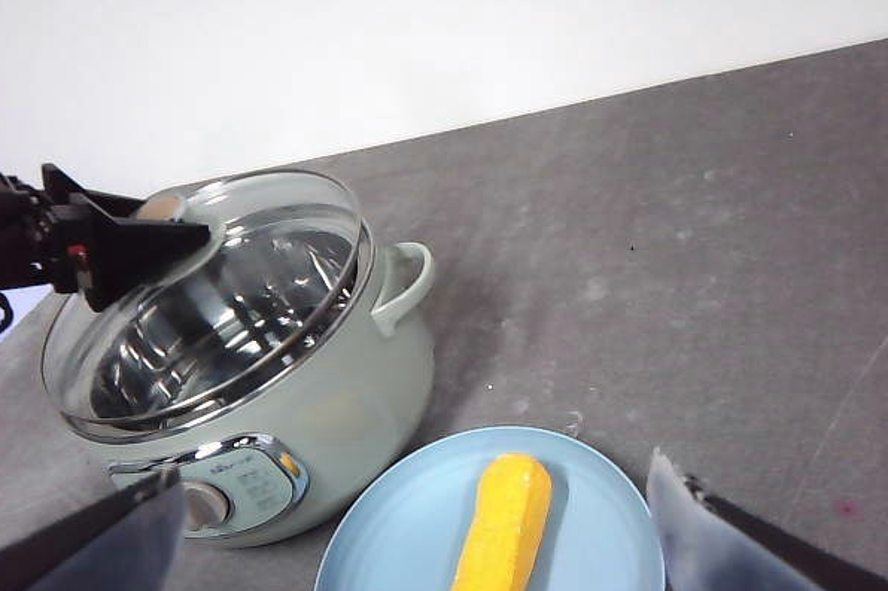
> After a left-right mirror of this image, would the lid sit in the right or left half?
Right
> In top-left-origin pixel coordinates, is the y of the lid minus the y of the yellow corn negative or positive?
Negative
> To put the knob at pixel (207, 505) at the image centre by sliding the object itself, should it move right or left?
Right
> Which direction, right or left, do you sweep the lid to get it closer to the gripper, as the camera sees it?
Right
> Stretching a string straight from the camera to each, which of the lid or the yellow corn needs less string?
The yellow corn
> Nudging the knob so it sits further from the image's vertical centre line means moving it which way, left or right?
Left
